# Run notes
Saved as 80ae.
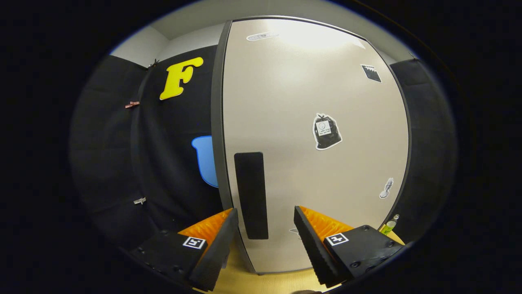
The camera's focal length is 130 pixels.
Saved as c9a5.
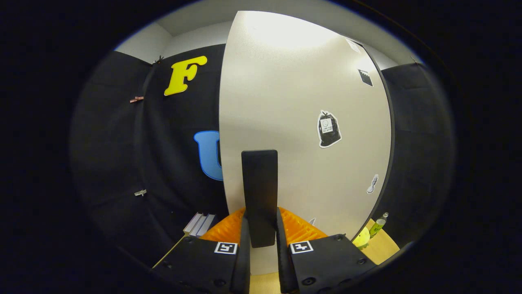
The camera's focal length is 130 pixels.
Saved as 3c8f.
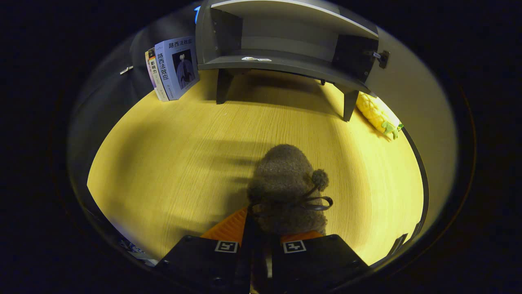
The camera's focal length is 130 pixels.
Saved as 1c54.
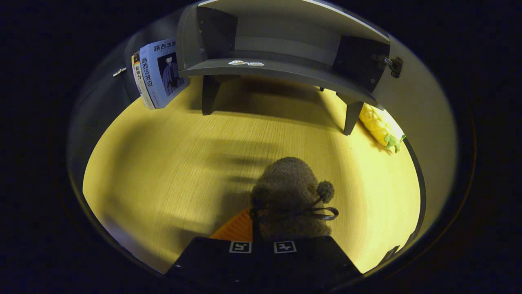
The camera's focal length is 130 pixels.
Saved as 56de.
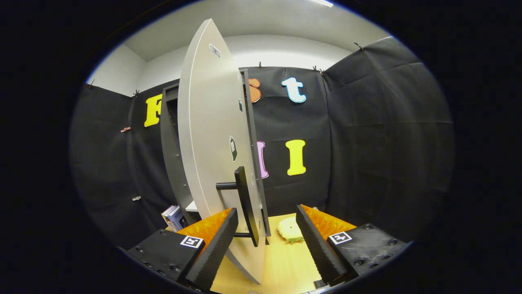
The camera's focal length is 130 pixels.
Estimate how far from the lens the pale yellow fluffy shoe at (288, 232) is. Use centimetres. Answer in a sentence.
It's roughly 56.0 cm from the lens.

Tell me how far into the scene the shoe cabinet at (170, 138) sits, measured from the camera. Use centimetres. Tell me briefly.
Depth: 48.0 cm.

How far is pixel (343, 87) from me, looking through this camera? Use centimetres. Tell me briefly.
Close to 75.4 cm.

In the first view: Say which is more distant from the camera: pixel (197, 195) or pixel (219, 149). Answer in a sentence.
That would be pixel (197, 195).

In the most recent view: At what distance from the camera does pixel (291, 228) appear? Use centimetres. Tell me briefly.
Roughly 57.5 cm from the viewpoint.

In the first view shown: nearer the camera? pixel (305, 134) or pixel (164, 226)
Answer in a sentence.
It looks like pixel (305, 134) is nearer.

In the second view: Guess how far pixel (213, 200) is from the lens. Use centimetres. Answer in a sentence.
That's 71.1 cm.

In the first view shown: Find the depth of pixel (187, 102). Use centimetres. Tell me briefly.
Depth: 57.6 cm.

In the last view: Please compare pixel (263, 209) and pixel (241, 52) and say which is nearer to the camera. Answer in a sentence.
I'd say pixel (263, 209).

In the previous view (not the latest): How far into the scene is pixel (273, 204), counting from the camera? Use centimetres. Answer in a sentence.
Its depth is about 11.1 cm.

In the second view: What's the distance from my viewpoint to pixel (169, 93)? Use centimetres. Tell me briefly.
Looks like 57.3 cm.

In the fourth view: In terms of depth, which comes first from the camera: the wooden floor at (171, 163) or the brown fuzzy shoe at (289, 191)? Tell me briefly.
The brown fuzzy shoe.

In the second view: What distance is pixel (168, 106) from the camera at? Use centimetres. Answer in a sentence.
It's about 59.1 cm away.

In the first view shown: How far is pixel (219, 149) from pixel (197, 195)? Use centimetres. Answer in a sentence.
My estimate is 62.6 cm.

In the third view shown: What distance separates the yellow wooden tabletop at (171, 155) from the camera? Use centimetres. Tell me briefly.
About 19.9 cm from the camera.

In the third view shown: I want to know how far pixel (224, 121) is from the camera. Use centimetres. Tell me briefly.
Close to 25.8 cm.

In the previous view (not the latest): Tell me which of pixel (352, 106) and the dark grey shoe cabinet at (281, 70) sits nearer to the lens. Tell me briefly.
The dark grey shoe cabinet at (281, 70), I think.

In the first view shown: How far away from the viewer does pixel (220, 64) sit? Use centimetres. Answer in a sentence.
I'd estimate 15.9 cm.

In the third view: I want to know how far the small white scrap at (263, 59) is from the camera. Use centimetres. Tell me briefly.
Somewhere near 19.7 cm.

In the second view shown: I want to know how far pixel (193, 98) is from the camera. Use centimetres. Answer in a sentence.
That's 60.7 cm.

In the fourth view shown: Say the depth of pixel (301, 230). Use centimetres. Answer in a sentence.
It's 8.2 cm away.

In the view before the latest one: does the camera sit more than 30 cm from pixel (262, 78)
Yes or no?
Yes

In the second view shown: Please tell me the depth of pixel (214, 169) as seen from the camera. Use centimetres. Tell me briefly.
Depth: 68.6 cm.

